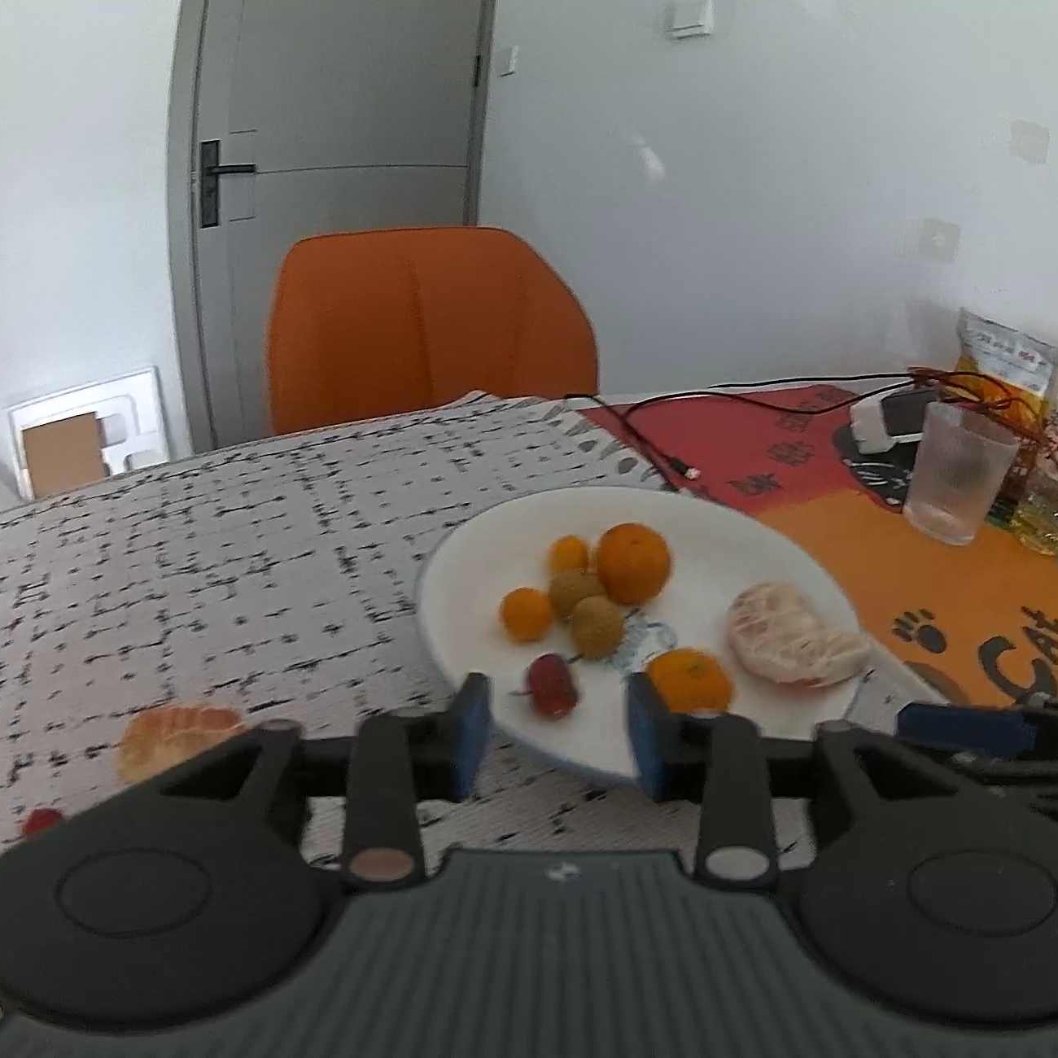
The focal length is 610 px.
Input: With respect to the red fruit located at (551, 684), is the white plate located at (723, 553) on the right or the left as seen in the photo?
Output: right
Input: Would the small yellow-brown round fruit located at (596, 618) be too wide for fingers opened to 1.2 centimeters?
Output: yes
